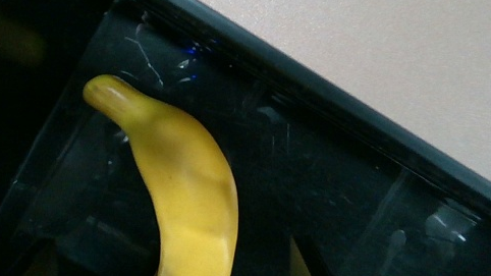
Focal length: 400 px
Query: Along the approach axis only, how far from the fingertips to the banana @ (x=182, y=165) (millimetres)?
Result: 9 millimetres
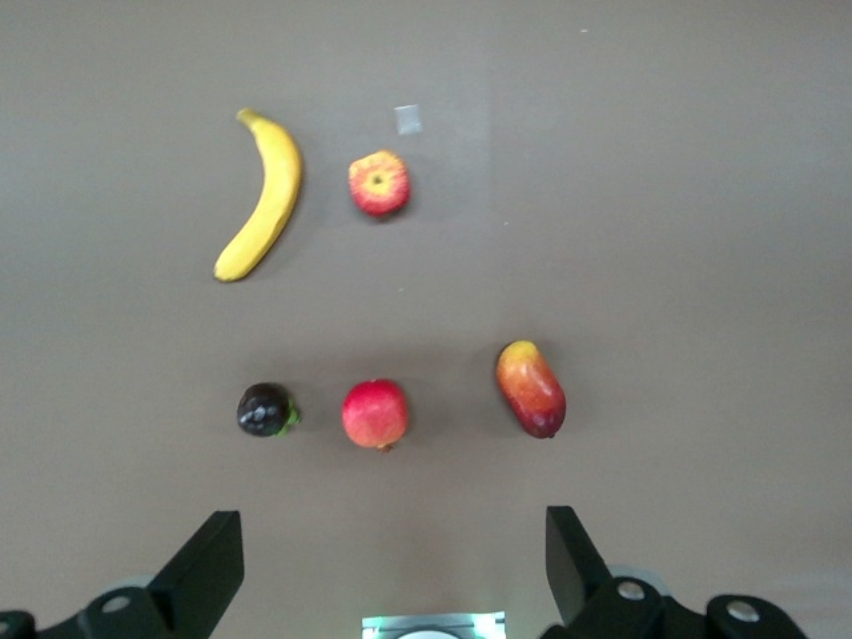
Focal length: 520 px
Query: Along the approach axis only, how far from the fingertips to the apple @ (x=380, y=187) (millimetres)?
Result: 388 millimetres
